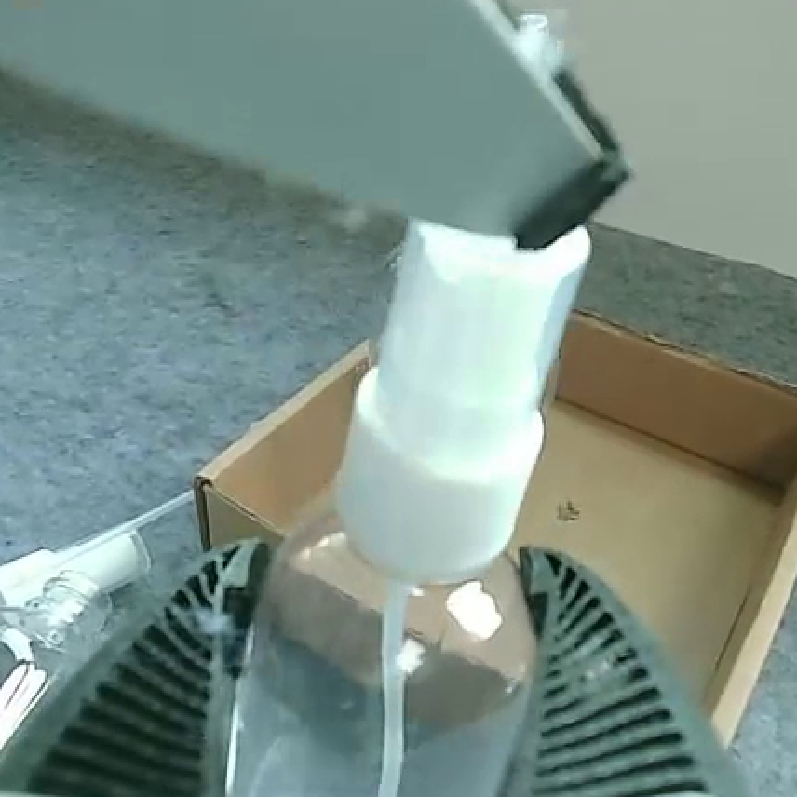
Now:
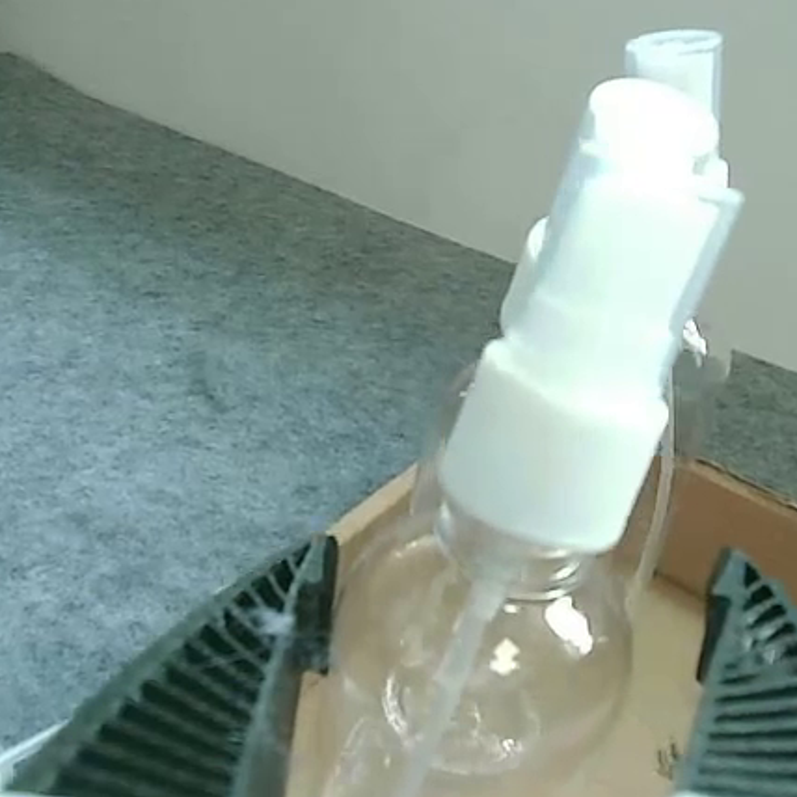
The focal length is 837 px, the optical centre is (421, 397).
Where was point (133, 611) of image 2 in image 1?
[193, 452]
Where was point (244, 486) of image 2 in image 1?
[259, 367]
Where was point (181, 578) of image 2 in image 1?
[222, 429]
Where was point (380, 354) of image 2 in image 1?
[353, 264]
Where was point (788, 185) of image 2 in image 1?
[669, 95]
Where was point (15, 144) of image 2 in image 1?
[26, 115]
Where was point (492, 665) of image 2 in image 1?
moved
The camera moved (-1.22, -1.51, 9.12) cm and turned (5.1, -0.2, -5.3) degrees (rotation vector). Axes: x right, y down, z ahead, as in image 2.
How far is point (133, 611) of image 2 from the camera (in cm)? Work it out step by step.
Same point in image 1: (193, 452)
Lens distortion: small
With the camera's turn undone = (193, 452) rotated by (-5.1, 0.2, 5.3) degrees = (187, 506)
Parallax in y = 506 - 611 = -105 px
Pixels from centre = 506 - 397 = 109 px
Depth = (focal length × move down - pixels from centre × move ahead) / parallax = (837 × (-1.51) - 109 × 9.12) / (-105) = (-1263.87 - 994.08) / (-105) = -2257.95 / (-105) = 21.5 cm
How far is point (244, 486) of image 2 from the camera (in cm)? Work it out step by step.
Same point in image 1: (259, 367)
Lens distortion: small
With the camera's turn undone = (259, 367) rotated by (-5.1, 0.2, 5.3) degrees = (262, 427)
Parallax in y = 427 - 486 = -59 px
Pixels from centre = 427 - 397 = 30 px
Depth = (focal length × move down - pixels from centre × move ahead) / parallax = (837 × (-1.51) - 30 × 9.12) / (-59) = (-1263.87 - 273.6) / (-59) = -1537.47 / (-59) = 26.1 cm
